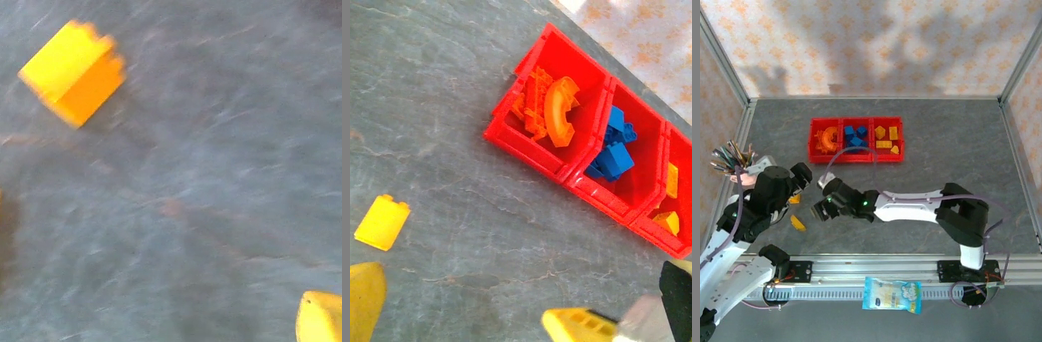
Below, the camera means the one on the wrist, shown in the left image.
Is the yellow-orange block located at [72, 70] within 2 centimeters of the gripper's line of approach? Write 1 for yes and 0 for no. 0
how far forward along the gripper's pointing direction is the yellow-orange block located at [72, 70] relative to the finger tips 130 millimeters
